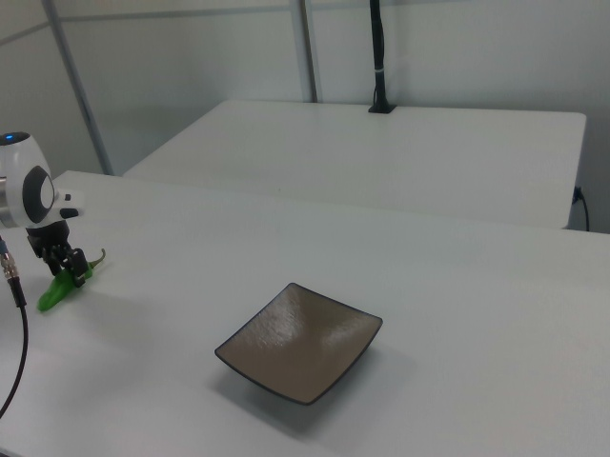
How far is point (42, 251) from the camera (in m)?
1.211
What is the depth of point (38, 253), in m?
1.243
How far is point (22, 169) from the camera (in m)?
1.004
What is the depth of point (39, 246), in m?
1.155
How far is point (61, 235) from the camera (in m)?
1.162
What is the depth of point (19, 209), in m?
0.981
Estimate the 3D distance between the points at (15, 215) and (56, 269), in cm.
31.5
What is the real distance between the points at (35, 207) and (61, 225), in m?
0.162
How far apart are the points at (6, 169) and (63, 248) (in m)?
0.233
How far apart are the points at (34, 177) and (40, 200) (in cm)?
4.3
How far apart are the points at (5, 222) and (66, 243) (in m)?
0.194
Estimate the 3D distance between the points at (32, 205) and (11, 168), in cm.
7.6
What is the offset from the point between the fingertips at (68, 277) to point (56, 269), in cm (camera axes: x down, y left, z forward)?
-1.6, 3.1, 1.4
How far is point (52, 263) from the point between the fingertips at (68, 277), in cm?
4.5
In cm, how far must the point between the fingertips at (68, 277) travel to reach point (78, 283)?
4.7
